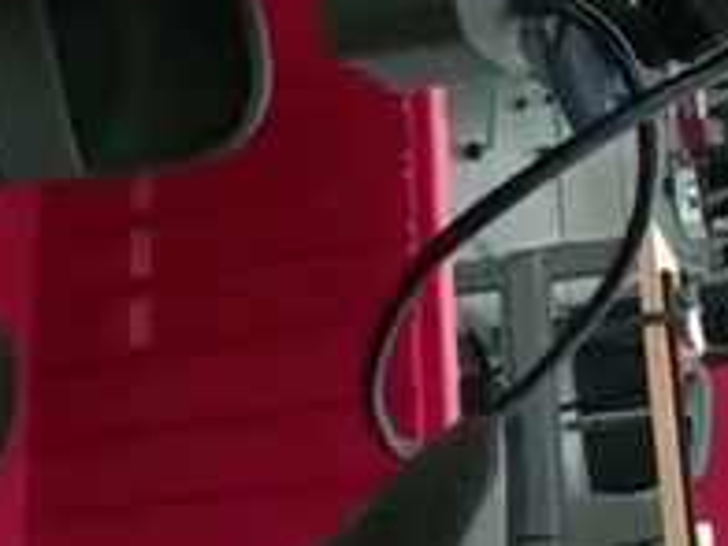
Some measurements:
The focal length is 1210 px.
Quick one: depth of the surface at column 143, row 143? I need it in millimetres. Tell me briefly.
Approximately 362 millimetres.
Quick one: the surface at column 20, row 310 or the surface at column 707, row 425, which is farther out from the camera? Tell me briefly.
That's the surface at column 707, row 425.
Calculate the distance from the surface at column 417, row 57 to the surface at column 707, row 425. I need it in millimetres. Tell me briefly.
About 2630 millimetres.
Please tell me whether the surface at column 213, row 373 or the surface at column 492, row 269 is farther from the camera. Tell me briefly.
The surface at column 492, row 269, it's more distant.
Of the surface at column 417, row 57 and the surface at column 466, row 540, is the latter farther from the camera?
no
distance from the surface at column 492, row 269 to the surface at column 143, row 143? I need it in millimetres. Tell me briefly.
Roughly 2602 millimetres in a straight line.
